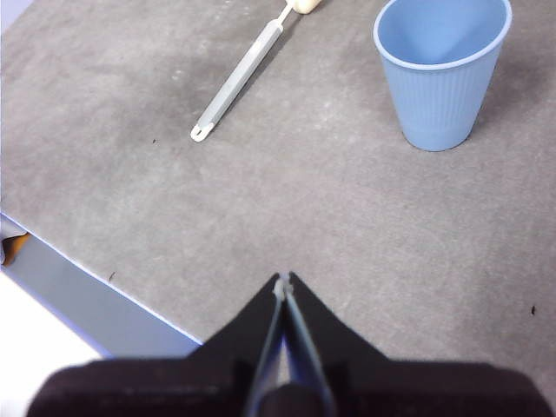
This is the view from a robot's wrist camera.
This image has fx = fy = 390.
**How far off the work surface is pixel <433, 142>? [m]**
0.019 metres

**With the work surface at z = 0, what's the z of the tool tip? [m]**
0.172 metres

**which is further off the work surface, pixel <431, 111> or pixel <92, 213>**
Pixel <431, 111>

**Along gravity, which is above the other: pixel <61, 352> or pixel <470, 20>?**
Pixel <470, 20>

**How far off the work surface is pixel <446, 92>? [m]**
0.082 metres

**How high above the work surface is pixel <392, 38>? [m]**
0.084 metres

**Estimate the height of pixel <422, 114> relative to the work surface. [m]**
0.061 metres

